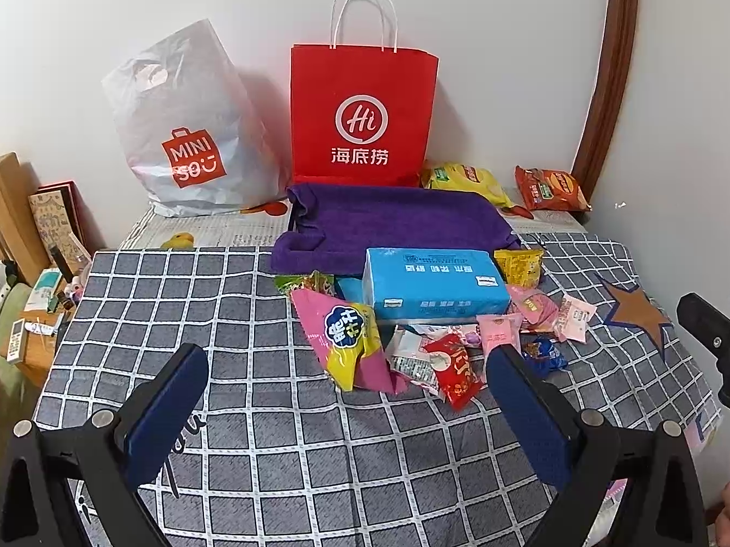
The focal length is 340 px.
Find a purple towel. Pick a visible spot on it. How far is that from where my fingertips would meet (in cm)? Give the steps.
Where the fingertips would meet: at (347, 338), depth ≈ 13.1 cm
Purple towel: at (337, 223), depth ≈ 52.9 cm
Ahead = object depth - fingertip depth = 52.9 - 13.1 = 39.8 cm
Right of the fingertips ≈ -1.6 cm
Down from the fingertips ≈ -8.0 cm
Distance = √(ahead² + right² + down²) = √(39.8² + (-1.6)² + (-8.0)²) = 40.6 cm
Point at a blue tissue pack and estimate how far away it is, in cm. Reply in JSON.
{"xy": [434, 286], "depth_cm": 33.7}
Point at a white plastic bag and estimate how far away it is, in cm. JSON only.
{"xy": [192, 134], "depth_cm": 44.2}
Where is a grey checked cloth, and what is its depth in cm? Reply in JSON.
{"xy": [295, 478], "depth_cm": 22.0}
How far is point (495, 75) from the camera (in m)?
0.557
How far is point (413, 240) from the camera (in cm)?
50.0
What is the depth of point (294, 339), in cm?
34.1
